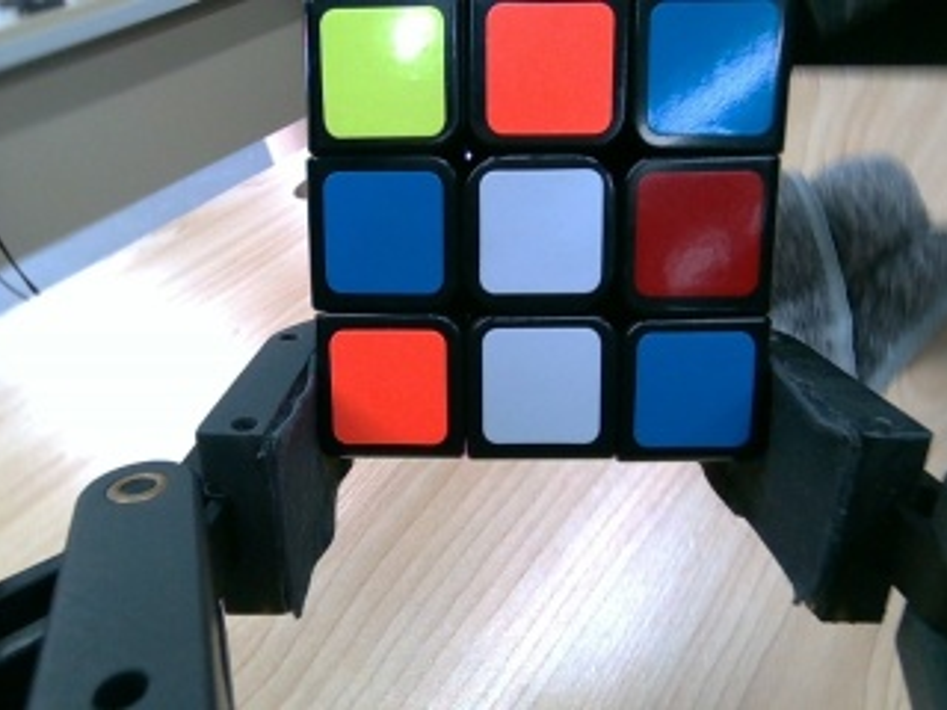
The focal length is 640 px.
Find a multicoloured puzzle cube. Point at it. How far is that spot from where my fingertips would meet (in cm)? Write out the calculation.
Where the fingertips would meet: pixel (519, 391), depth ≈ 11.2 cm
Multicoloured puzzle cube: pixel (546, 134), depth ≈ 8.0 cm
Ahead = object depth - fingertip depth = 8.0 - 11.2 = -3.2 cm
Right of the fingertips ≈ 0.0 cm
Down from the fingertips ≈ -3.4 cm
Total distance = sqrt(ahead^2 + right^2 + down^2) = sqrt((-3.2)^2 + 0.0^2 + (-3.4)^2) = 4.7 cm
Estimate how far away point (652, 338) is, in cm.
8.4
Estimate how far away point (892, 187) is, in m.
0.23
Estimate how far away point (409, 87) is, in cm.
7.9
